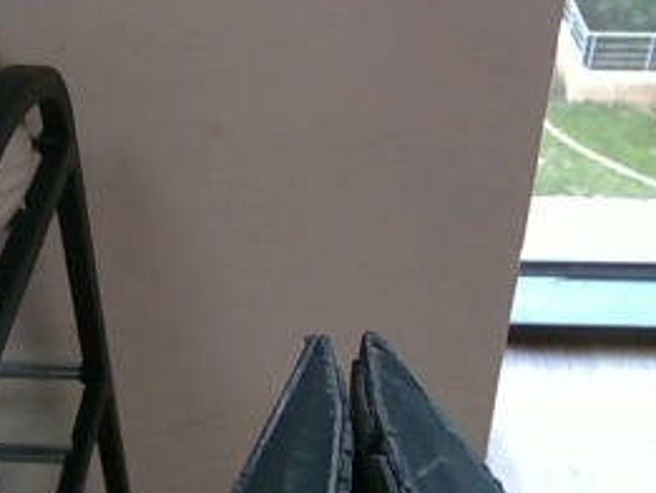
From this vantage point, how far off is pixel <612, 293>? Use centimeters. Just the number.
102.8

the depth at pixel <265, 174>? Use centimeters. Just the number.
51.1

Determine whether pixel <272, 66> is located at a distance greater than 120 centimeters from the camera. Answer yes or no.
No

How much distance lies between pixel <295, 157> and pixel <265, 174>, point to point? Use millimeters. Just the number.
19

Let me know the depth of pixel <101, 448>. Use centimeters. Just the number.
57.1

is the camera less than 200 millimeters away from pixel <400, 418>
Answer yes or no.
Yes

